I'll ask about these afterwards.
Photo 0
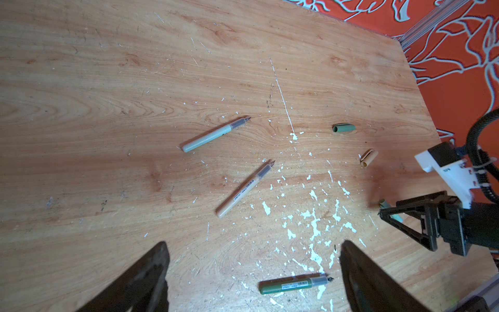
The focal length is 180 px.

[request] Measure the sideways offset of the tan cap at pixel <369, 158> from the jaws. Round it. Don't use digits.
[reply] Right: twenty-six centimetres.
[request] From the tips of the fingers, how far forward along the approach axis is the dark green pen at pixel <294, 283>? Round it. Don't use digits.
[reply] Eight centimetres.
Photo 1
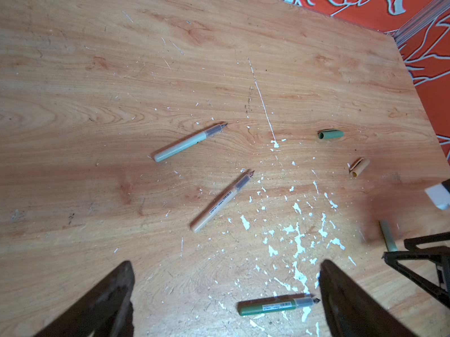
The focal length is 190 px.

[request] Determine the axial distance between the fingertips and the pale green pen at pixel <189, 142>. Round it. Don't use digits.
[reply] Twenty centimetres.
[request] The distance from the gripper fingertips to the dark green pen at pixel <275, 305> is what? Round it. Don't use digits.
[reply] Twenty-one centimetres.
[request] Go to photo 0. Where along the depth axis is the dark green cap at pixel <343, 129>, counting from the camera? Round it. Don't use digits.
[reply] Thirty-nine centimetres.
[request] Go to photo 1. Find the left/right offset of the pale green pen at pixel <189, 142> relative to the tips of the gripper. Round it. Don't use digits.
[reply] Left: five centimetres.
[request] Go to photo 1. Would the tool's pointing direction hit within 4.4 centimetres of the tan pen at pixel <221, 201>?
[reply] No.
